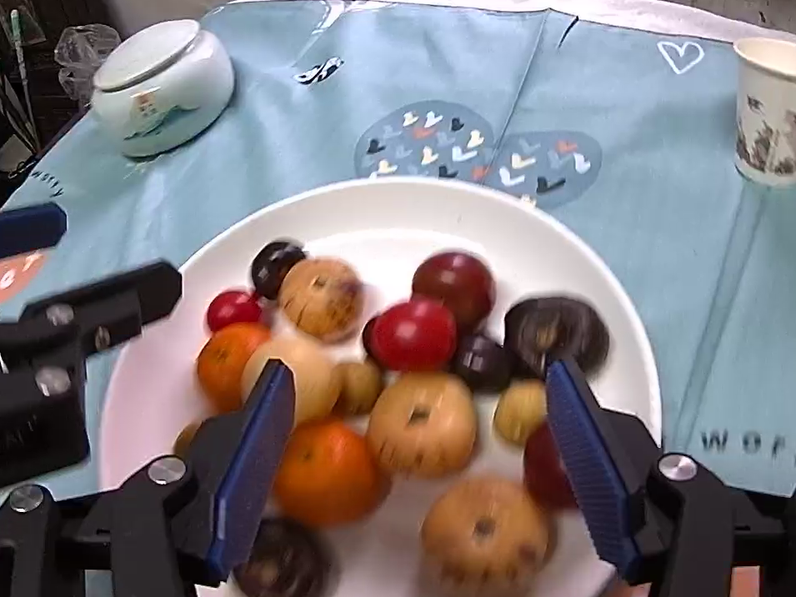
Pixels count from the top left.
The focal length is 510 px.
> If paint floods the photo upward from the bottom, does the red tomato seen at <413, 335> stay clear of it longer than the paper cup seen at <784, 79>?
no
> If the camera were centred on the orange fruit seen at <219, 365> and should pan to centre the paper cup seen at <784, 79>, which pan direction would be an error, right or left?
left
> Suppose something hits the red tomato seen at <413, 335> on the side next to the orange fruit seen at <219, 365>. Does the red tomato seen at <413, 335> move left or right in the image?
right
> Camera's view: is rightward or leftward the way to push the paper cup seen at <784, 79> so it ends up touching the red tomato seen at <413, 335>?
leftward
